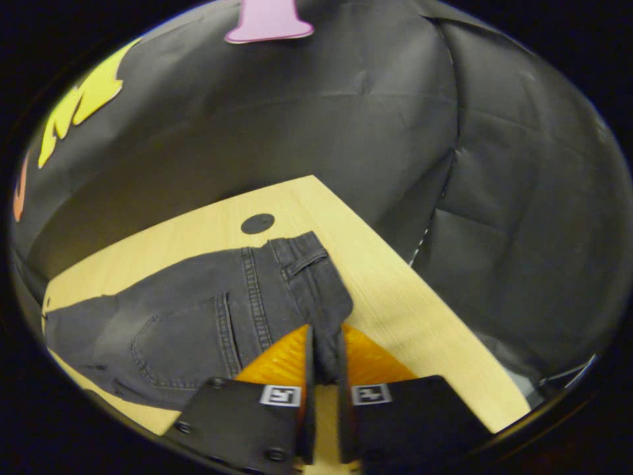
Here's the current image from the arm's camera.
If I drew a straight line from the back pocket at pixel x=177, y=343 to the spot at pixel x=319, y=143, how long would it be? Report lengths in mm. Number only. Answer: 427
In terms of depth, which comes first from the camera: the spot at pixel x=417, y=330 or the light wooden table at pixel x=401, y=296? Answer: spot at pixel x=417, y=330
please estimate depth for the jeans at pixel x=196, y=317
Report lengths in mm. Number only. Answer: 163
